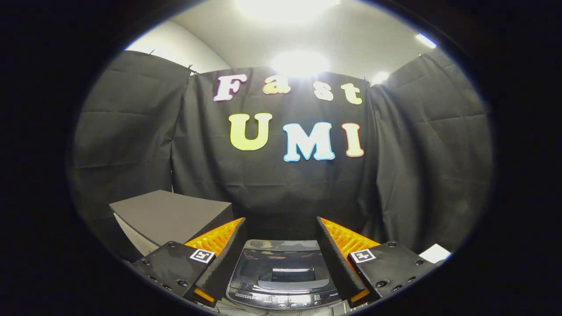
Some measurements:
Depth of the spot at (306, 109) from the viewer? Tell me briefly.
The distance between the lens and the spot at (306, 109) is 99.4 cm.
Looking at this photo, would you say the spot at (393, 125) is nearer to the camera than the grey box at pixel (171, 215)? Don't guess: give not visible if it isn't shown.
No.
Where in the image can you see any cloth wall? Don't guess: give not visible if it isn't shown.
(281, 184)
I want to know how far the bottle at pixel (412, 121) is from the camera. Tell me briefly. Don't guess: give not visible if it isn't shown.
not visible
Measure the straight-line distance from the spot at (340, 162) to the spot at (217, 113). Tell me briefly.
The spot at (340, 162) and the spot at (217, 113) are 100.2 cm apart.
